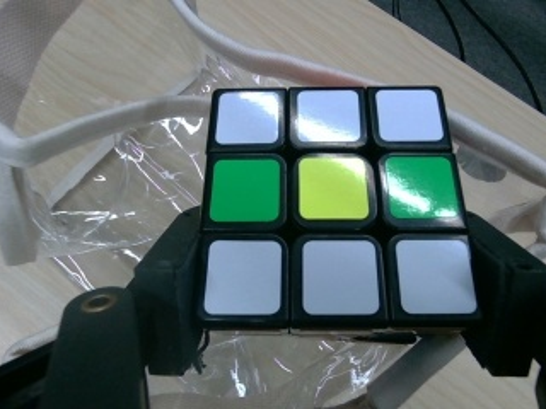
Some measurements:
Which is farther out, the spot at (473, 74) or the spot at (417, 161)?
Answer: spot at (473, 74)
Would the spot at (394, 215) be farther from the viewpoint than the spot at (67, 72)? True or false?
Answer: False
Need the farther of the spot at (394, 121) and the spot at (130, 19) from the camera.
Answer: spot at (130, 19)
what is distance of the spot at (306, 292) to the camera
Use cm.
Answer: 7.3
